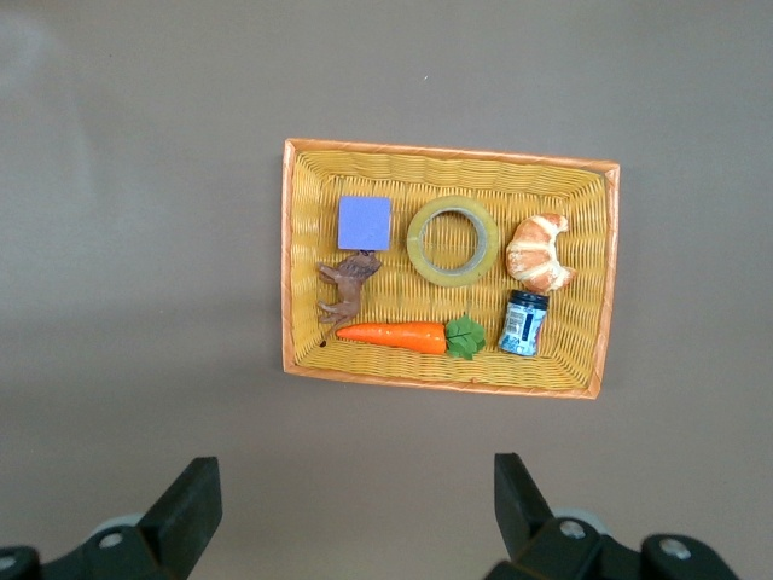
Q1. Turn this photo upside down. Is the tape then to the left or right of the gripper?
A1. left

Q2. On which side of the tape, left or right as the camera sees it, should a brace go so it doesn't tip when the gripper pushes it sideways?
A2. right

